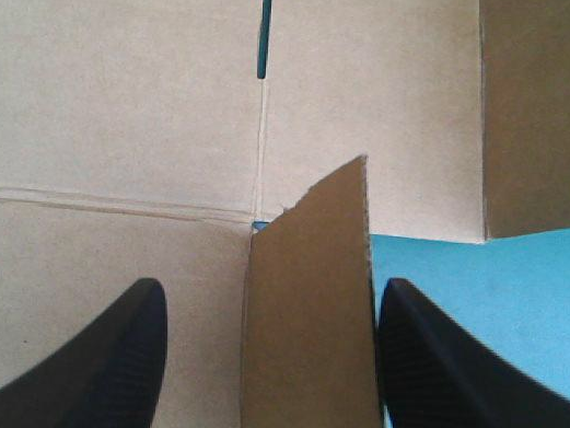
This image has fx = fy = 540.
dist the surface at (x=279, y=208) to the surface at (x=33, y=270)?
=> The surface at (x=33, y=270) lies at a distance from the surface at (x=279, y=208) of about 3.7 inches.
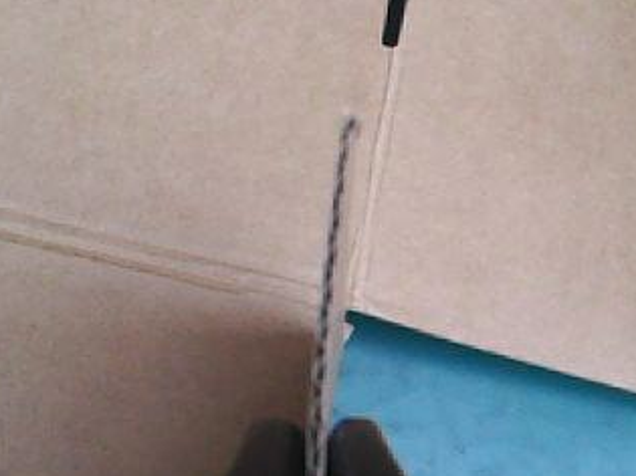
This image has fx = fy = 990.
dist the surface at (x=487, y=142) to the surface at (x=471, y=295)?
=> The surface at (x=471, y=295) lies at a distance from the surface at (x=487, y=142) of about 1.5 inches.
